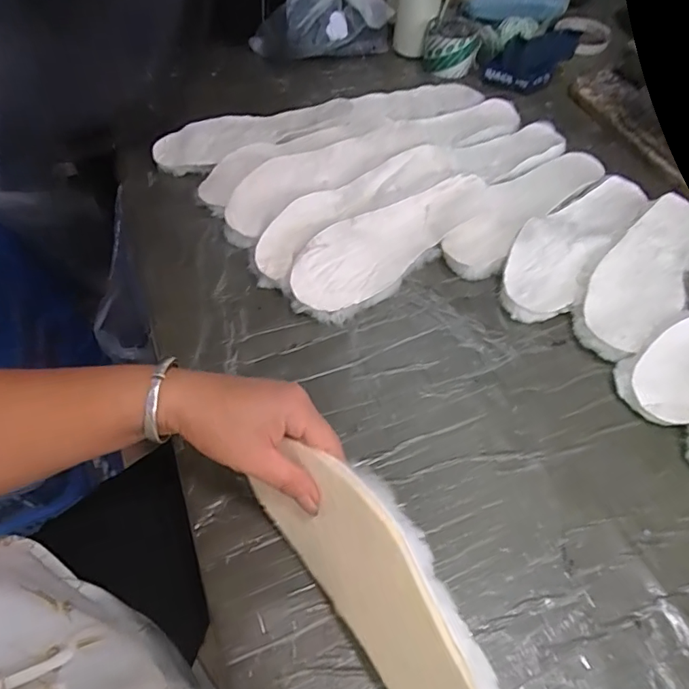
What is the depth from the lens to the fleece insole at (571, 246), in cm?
56.1
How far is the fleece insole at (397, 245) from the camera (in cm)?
54.9
